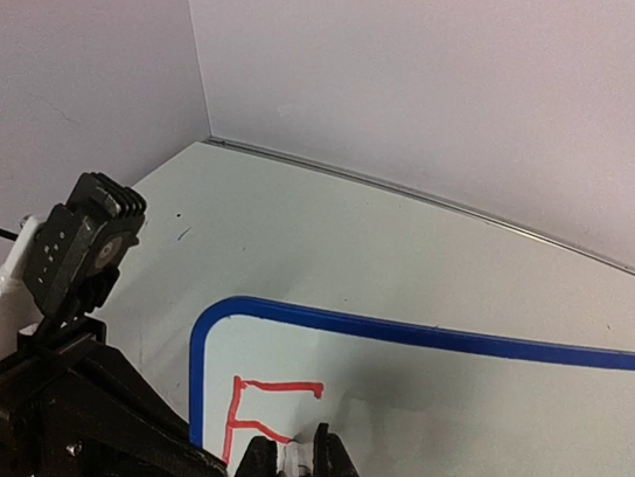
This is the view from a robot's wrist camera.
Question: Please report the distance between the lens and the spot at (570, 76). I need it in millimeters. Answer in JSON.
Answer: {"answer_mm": 354}

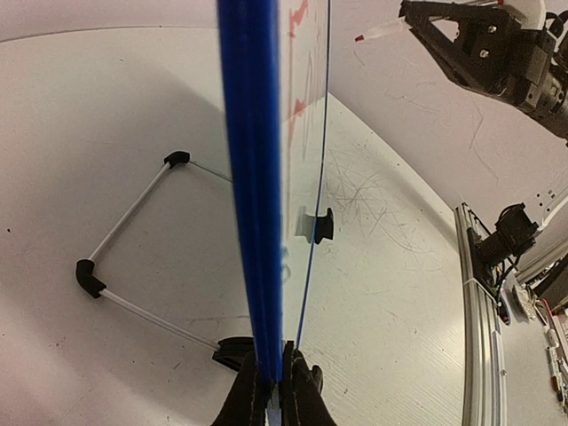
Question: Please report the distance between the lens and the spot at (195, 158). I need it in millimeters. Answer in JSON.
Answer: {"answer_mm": 291}

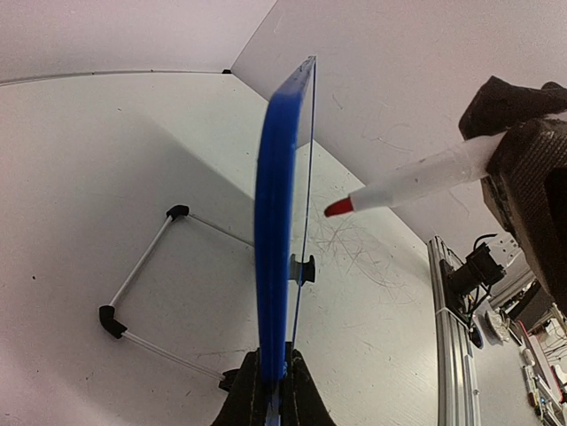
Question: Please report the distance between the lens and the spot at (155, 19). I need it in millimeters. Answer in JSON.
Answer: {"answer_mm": 443}

